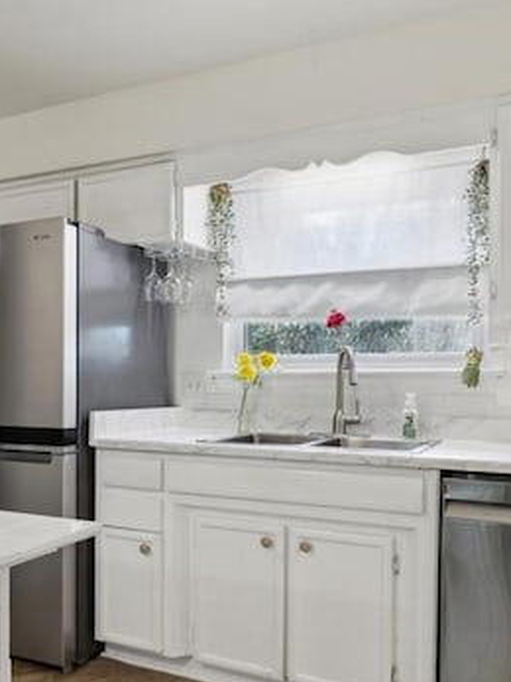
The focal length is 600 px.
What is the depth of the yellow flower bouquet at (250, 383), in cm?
262.1
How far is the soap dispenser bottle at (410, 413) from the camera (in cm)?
238.9
